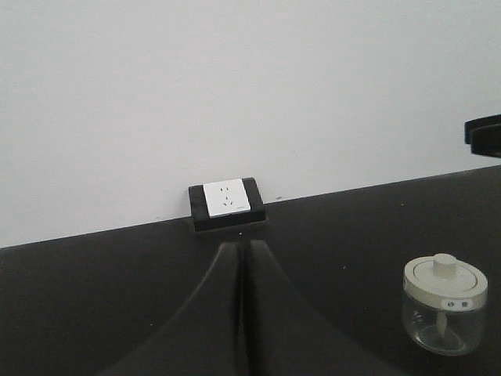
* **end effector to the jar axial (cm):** 20.1
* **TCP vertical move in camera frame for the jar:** down
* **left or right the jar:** right
